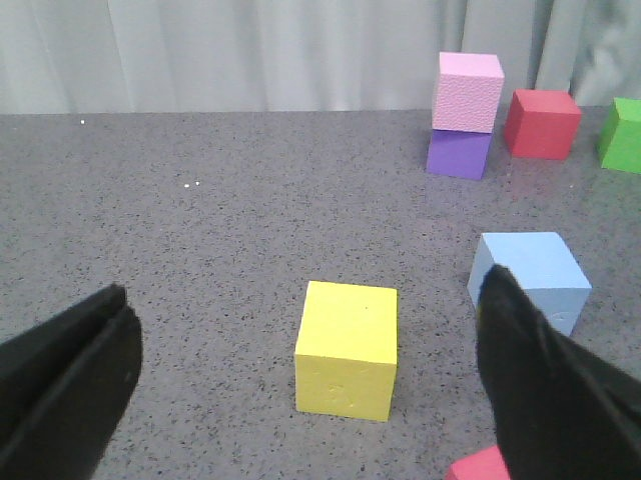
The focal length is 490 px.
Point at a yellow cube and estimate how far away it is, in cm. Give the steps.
Position in the image: (348, 346)
Opposite edges: (340, 415), (353, 285)
Size in the image = sqrt((353 - 340)^2 + (415 - 285)^2) = 131 px
Real size: about 8.4 cm
Distance = focal length * real size / size in the image = 490 * 8.4 / 131 = 31.4 cm
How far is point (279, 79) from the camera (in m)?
0.66
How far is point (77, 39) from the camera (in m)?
0.62
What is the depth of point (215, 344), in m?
0.37
